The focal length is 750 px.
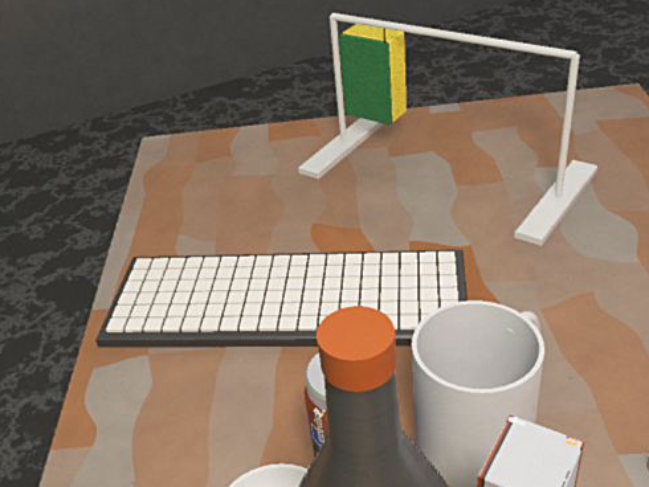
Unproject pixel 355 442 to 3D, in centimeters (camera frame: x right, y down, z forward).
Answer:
(1.3, 8.1, 30.4)

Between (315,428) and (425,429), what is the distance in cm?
8.6

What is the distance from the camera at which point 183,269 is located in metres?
0.799

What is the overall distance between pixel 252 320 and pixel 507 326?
256 mm

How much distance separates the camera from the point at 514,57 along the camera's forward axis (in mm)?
2715

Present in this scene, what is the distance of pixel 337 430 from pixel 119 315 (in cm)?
48.5

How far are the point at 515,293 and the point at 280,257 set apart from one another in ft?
0.797

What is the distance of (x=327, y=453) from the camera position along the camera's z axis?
0.325 m

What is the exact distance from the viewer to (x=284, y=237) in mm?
851

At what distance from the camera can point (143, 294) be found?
30.20 inches

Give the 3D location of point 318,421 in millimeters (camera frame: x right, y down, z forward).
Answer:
(-4, 125, 524)

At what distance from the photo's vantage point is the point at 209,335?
713 millimetres

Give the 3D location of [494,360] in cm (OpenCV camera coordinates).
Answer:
(13.5, 9.4, 60.0)

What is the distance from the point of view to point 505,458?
0.373m

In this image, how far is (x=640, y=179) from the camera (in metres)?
0.876

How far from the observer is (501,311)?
1.858ft
